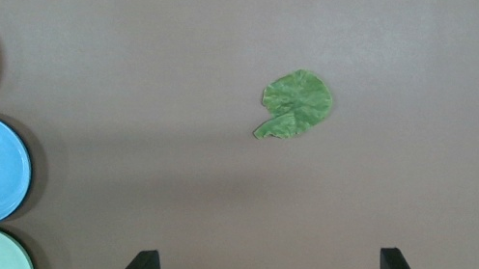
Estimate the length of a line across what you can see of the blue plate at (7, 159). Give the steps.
True span ≈ 15.5 cm
Edge pixels: (7, 126), (7, 216)
Span in the image = 216 - 126 = 90 px
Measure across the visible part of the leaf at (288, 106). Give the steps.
True span ≈ 9.8 cm
Edge pixels: (276, 81), (301, 132)
Span in the image = √((301 - 276)² + (132 - 81)²) = 57 px
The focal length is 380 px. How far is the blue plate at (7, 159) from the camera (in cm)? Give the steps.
Distance from the camera = focal length · true span / span in the image = 380 · 15.5 / 90 = 65.4 cm
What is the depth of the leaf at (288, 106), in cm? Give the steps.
Distance from the camera = focal length · true span / span in the image = 380 · 9.8 / 57 = 65.3 cm
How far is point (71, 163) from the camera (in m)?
0.655
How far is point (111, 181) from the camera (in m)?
0.658
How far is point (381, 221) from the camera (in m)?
0.668
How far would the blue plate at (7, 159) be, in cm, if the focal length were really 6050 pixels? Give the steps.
Distance from the camera = focal length · true span / span in the image = 6050 · 15.5 / 90 = 1041.9 cm
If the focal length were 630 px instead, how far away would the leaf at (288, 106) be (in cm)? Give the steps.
Distance from the camera = focal length · true span / span in the image = 630 · 9.8 / 57 = 108.3 cm
